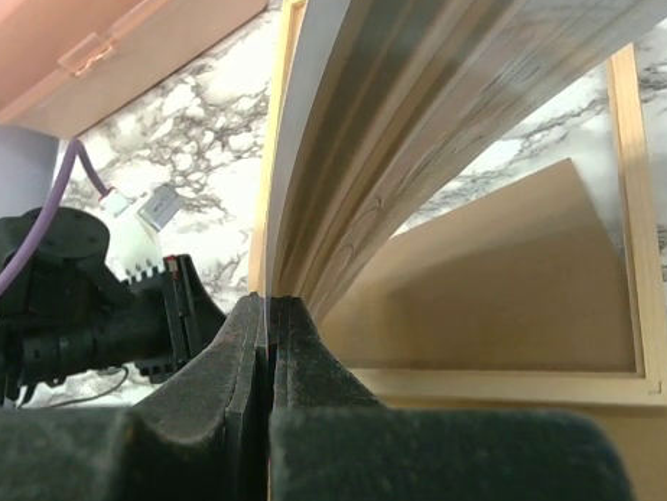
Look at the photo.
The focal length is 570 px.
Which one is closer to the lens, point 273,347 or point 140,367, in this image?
Point 273,347.
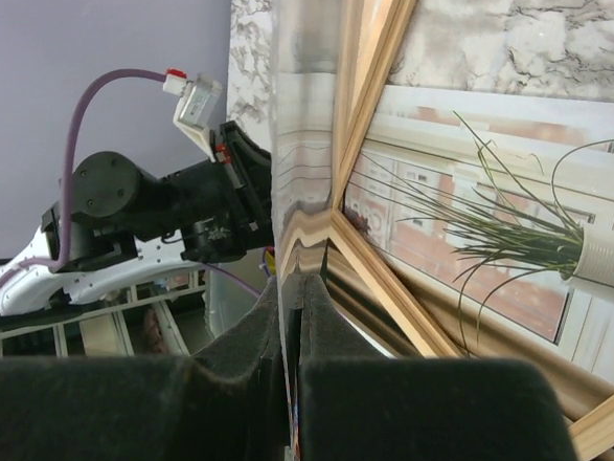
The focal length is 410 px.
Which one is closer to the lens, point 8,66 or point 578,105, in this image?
Point 578,105.
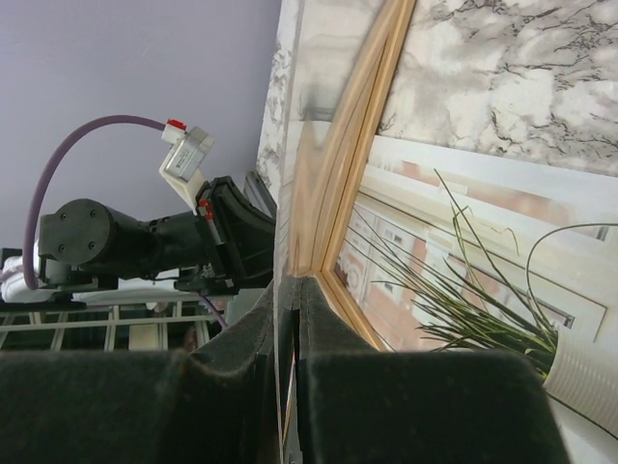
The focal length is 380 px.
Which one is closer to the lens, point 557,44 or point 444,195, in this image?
Point 557,44.
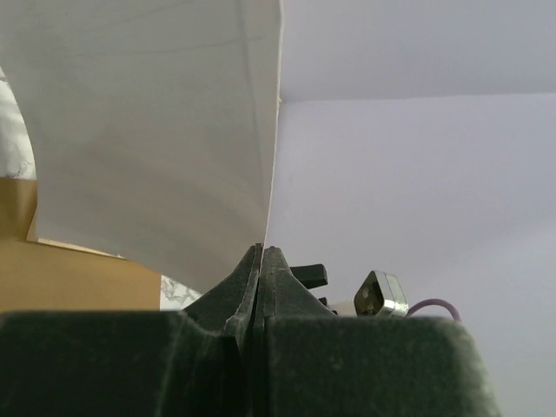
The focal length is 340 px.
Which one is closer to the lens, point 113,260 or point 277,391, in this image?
Point 277,391.
